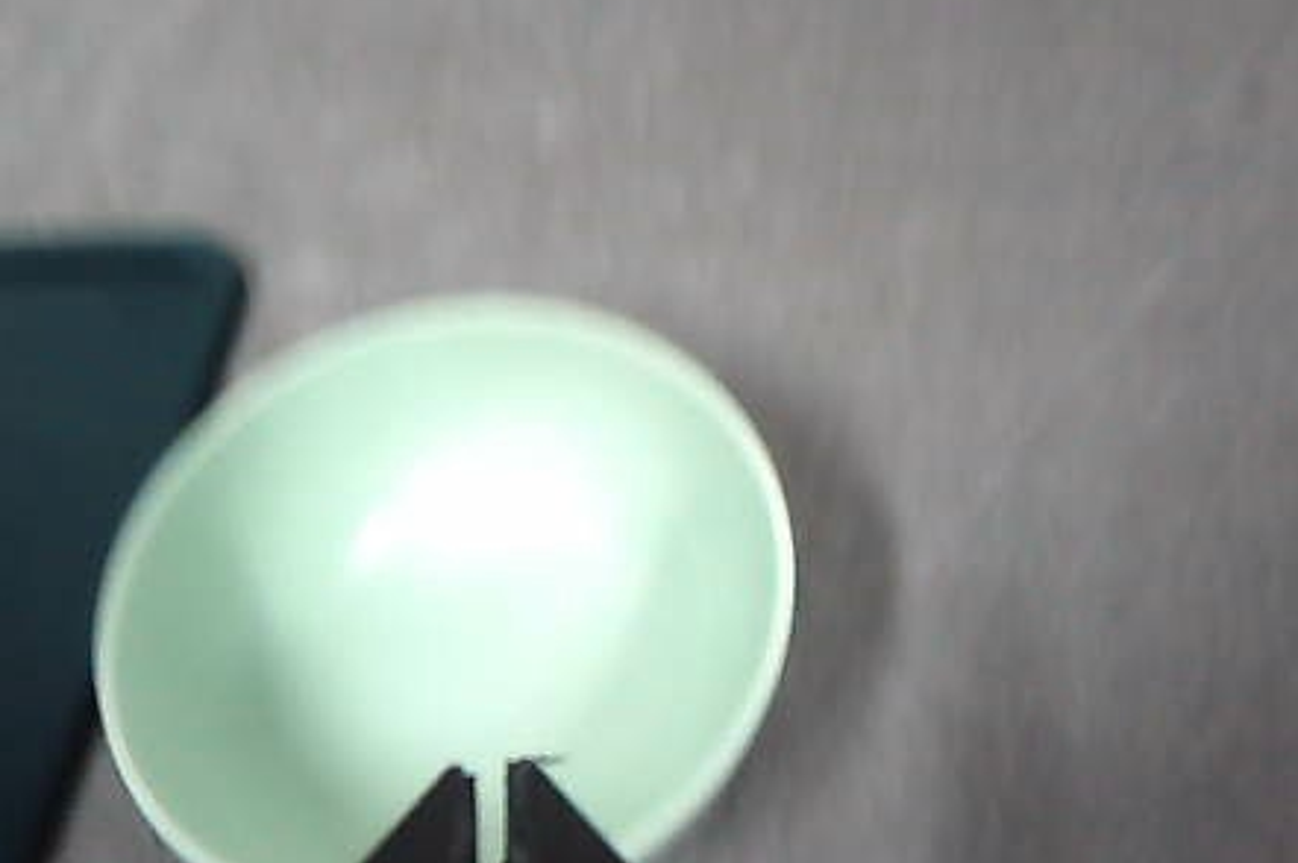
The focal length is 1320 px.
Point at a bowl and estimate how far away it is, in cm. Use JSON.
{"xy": [477, 535], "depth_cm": 31.5}
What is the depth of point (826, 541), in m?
0.29
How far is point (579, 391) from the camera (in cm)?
29.4
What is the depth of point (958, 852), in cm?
25.3
